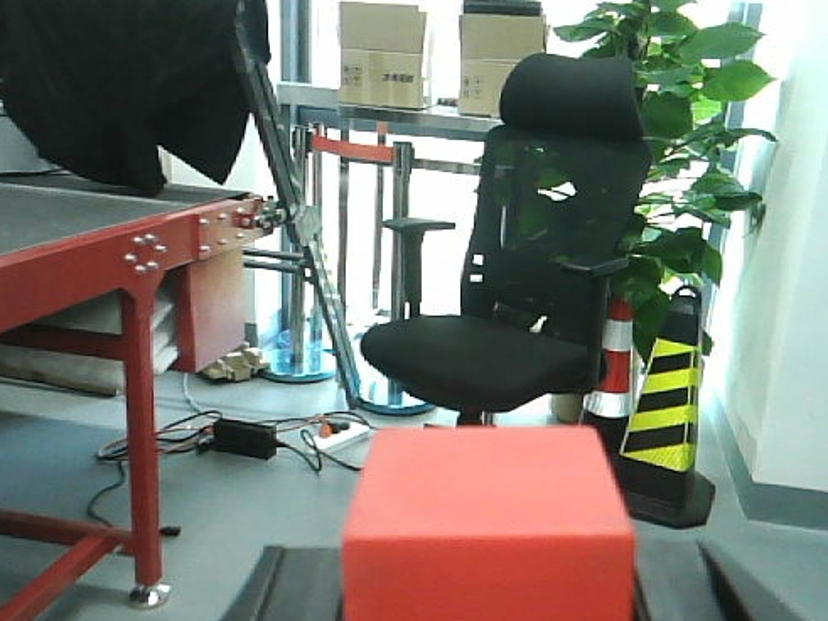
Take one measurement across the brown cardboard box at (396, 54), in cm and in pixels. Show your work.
Physical size ~ 26.3 cm
Edges: (342, 54), (426, 55)
Apparent size = sqrt((426 - 342)**2 + (55 - 54)**2) = 84 px
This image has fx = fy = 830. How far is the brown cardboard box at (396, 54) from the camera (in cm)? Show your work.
Depth = focal length * physical size / apparent size = 830 * 26.3 / 84 = 259.9 cm
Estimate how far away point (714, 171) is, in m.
2.658
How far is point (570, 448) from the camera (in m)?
0.110
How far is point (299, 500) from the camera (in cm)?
219.5
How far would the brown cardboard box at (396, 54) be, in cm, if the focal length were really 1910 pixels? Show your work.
Depth = focal length * physical size / apparent size = 1910 * 26.3 / 84 = 598.0 cm
